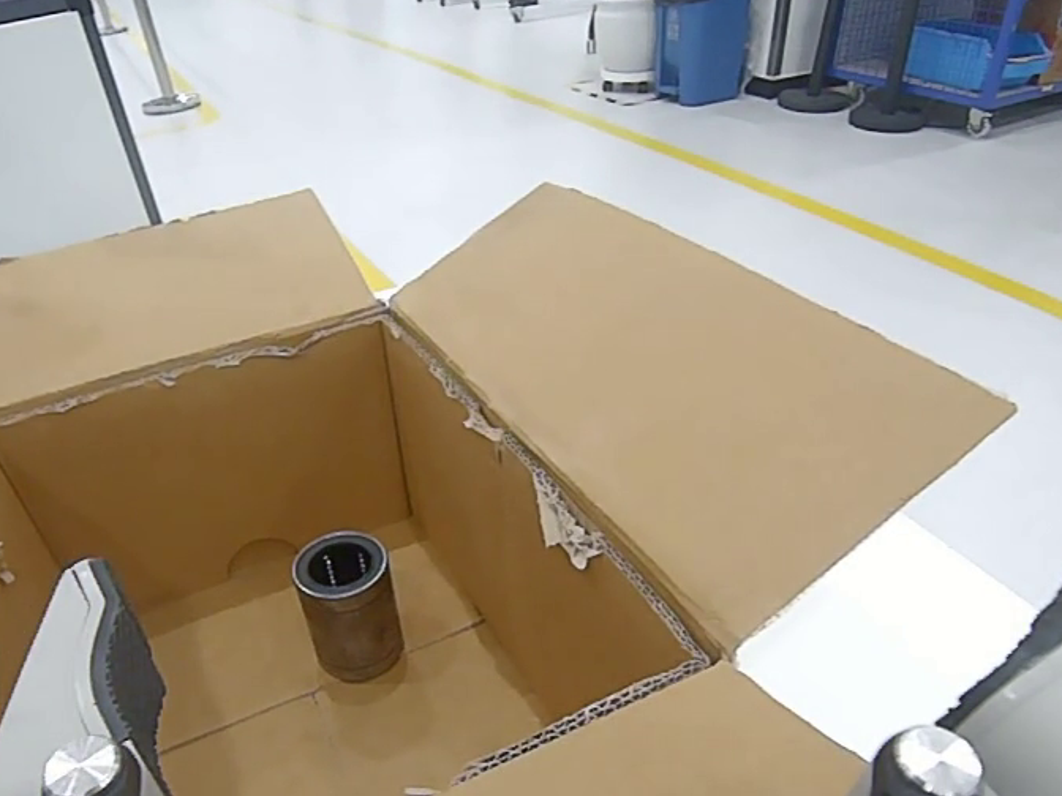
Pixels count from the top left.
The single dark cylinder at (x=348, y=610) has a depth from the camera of 40.2cm.
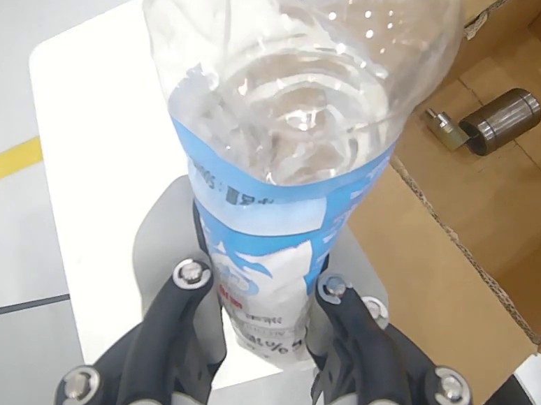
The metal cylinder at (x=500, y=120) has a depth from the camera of 36.1cm.
